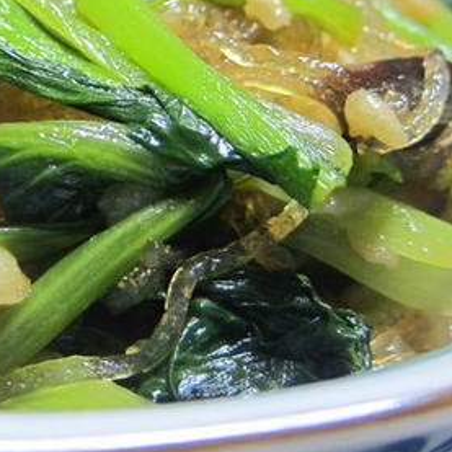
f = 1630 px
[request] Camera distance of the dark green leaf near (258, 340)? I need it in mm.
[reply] 201 millimetres from the camera.
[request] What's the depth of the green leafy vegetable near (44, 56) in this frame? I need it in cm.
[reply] Depth: 20 centimetres.
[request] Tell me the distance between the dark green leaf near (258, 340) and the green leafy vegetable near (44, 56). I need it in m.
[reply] roughly 0.04 metres
